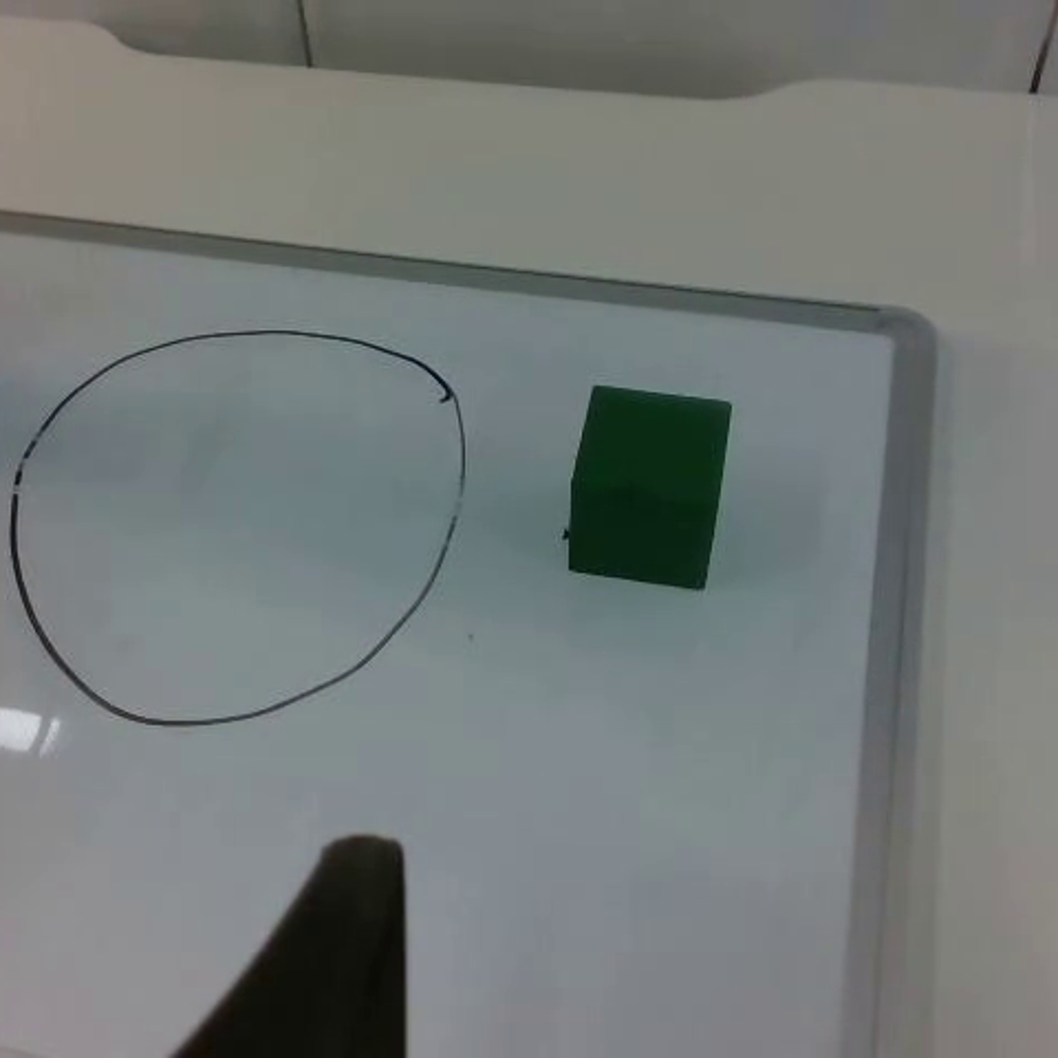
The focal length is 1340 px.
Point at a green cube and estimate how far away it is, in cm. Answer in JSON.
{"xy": [646, 483], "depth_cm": 44.5}
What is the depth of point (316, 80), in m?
0.73
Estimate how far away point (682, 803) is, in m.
0.42
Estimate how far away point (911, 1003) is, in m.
0.38
